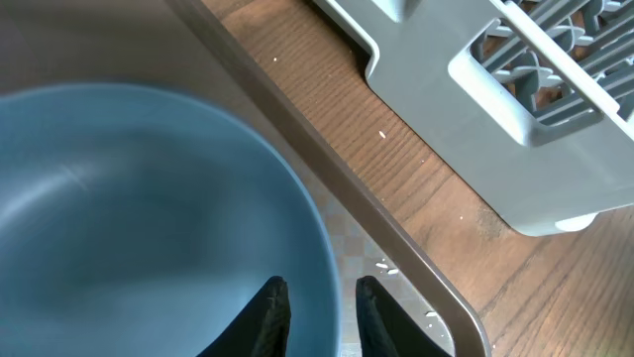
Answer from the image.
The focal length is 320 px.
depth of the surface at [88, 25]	7.8 inches
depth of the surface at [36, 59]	7.4 inches
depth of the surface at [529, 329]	8.3 inches
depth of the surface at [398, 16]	6.9 inches
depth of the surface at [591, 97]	5.4 inches
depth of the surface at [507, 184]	7.9 inches
